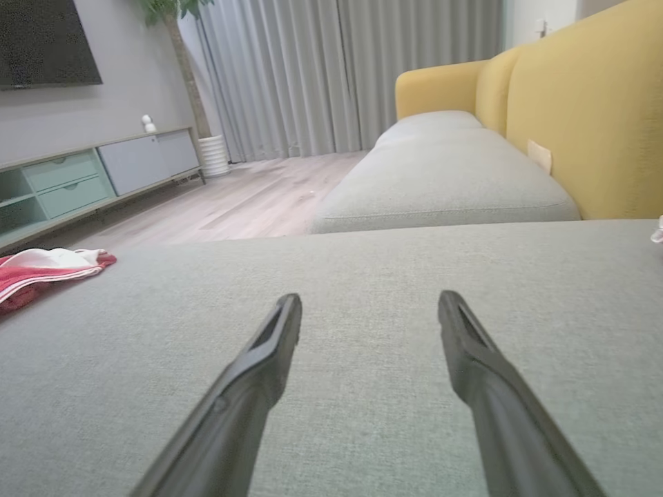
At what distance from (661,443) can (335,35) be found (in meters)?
4.114

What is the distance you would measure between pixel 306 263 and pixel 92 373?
0.226 m

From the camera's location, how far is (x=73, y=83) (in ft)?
8.097

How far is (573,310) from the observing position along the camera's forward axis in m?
0.250

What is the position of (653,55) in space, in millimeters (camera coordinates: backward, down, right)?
(-453, -285, 468)

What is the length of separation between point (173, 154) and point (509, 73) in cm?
254.4

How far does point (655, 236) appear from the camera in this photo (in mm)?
306

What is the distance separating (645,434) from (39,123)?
311.8cm

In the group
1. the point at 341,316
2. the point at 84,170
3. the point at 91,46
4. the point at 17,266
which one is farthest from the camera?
the point at 91,46

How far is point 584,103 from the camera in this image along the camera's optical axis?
65.3cm

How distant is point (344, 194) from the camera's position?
2.651 ft

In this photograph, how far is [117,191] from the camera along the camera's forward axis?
2.432 meters

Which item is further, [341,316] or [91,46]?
[91,46]

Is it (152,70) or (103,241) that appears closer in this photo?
(103,241)

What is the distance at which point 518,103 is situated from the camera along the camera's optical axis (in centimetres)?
125.3

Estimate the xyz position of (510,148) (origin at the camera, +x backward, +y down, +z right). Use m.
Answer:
(-1.029, -0.314, 0.557)

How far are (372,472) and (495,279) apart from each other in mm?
210

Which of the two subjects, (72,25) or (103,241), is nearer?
(103,241)

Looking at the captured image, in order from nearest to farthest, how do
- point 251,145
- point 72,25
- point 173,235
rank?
1. point 173,235
2. point 72,25
3. point 251,145

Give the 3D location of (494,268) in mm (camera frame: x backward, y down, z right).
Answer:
(-324, 20, 162)

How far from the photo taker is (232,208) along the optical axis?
2.359 m

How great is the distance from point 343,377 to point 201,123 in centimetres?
381.9

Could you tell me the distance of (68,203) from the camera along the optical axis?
213.1 cm
